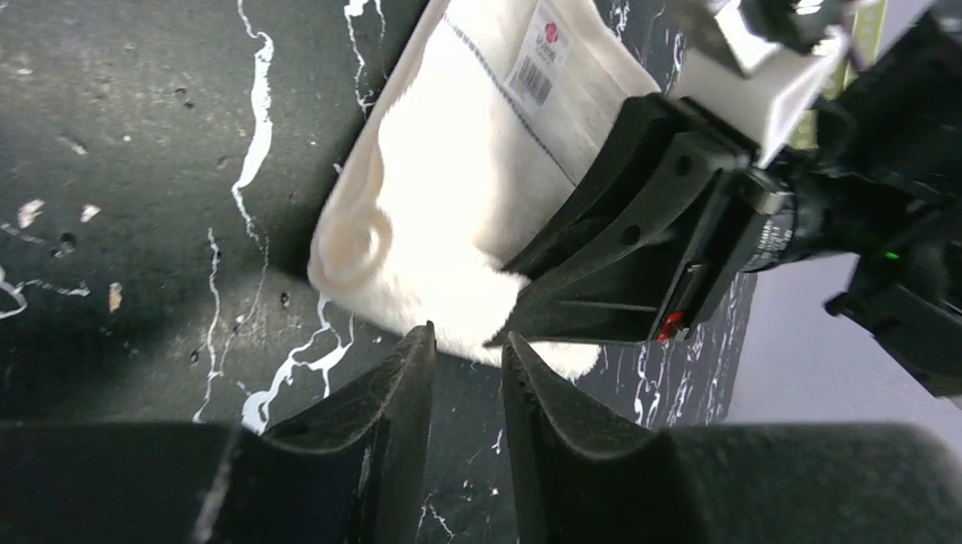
Q1. Looking down from my wrist, is the towel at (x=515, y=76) off to my left? (Y/N)
A1. N

Q2. How much farther forward along the gripper's pointing direction is the towel than the fingertips?
A2. 13.9cm

